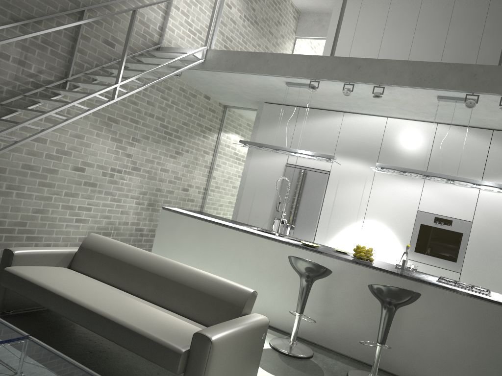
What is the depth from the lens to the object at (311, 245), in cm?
499.6
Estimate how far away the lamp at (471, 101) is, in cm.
459.9
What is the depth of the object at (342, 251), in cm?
522.7
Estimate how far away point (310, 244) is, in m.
4.988
